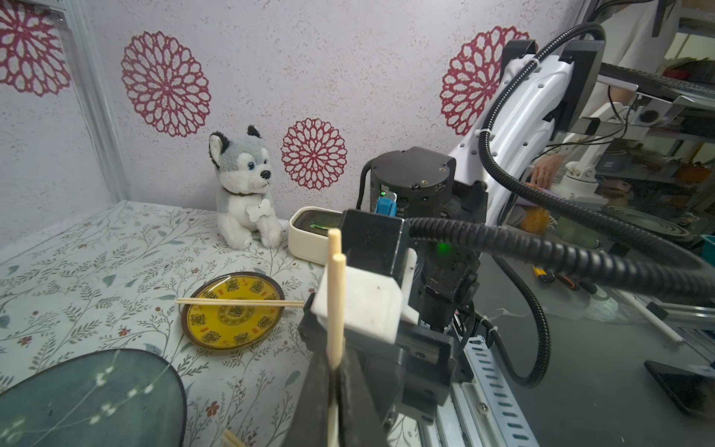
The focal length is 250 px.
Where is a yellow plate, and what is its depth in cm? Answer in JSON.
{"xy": [217, 326], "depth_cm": 38.0}
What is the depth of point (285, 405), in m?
0.295
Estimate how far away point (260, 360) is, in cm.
34.3
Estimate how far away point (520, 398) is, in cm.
33.5
